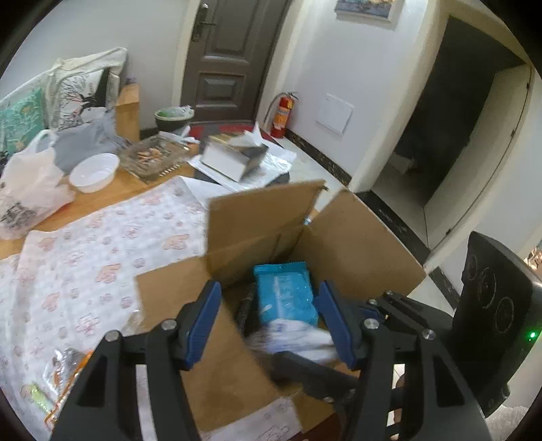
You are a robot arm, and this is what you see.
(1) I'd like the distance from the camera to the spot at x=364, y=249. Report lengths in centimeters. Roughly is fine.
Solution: ~22 cm
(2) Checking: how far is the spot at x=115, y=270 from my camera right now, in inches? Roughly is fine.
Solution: ~10 in
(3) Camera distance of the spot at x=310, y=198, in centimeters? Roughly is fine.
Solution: ~22 cm
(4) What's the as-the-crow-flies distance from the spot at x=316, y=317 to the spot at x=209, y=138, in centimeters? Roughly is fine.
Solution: ~37 cm
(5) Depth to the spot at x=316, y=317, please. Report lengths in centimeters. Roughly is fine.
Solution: ~23 cm
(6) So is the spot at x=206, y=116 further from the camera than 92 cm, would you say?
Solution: yes
